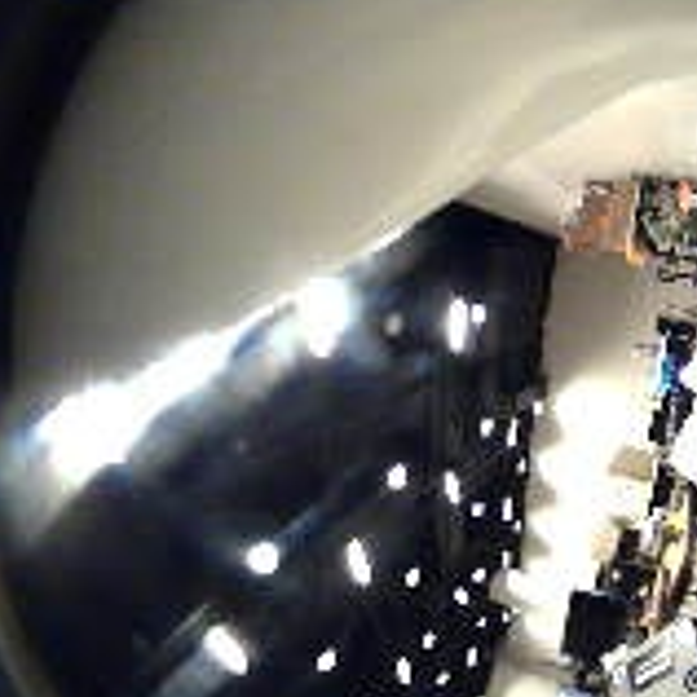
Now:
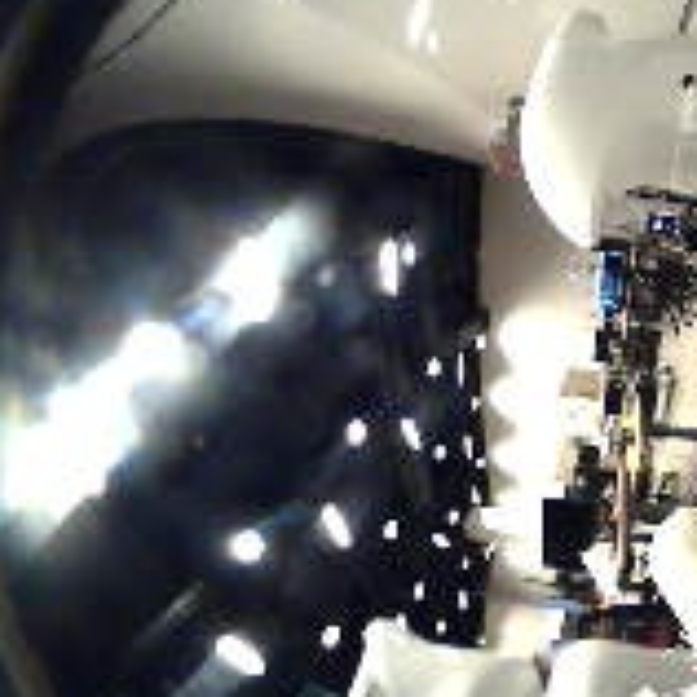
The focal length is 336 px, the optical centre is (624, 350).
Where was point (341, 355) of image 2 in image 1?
[396, 400]
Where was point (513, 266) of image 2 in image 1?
[580, 338]
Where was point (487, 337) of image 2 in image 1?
[544, 403]
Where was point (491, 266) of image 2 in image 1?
[556, 336]
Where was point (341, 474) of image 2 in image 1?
[373, 510]
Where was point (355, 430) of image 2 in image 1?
[395, 473]
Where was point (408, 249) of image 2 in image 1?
[474, 308]
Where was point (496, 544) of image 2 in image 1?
[518, 611]
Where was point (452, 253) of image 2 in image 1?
[517, 319]
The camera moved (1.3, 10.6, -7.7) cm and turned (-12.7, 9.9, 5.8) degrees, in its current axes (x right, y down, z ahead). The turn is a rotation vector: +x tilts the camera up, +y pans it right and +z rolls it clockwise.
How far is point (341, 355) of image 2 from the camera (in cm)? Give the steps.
Match in image 1: (396, 400)
Lens distortion: too large to triangulate
Depth by eye ≈ 305.2 cm
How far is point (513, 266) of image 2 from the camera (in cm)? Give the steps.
Match in image 1: (580, 338)
Lens distortion: small
With the camera's turn undone = (580, 338) rotated by (12.7, -9.9, -5.8) degrees = (511, 267)
Parallax in x = 511 − 513 = -2 px, too small to triangulate
Depth by eye ≈ 557.7 cm
